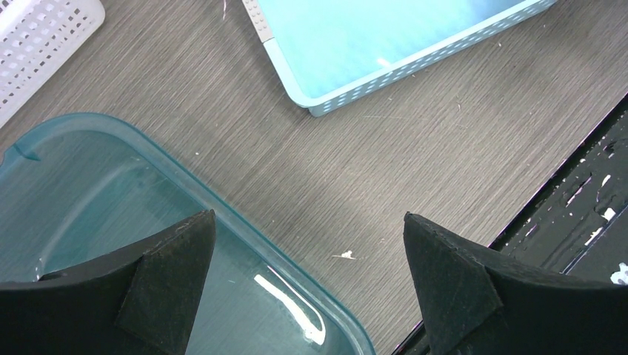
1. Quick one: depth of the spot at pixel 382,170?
Approximately 32.7 centimeters
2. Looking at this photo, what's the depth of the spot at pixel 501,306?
Approximately 7.2 centimeters
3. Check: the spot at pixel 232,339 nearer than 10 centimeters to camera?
No
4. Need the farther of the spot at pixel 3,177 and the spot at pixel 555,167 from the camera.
The spot at pixel 555,167
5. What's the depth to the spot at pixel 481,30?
Approximately 26.9 centimeters
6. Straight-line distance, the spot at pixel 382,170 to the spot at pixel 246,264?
Approximately 17.0 centimeters
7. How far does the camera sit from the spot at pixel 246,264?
Approximately 32.8 centimeters
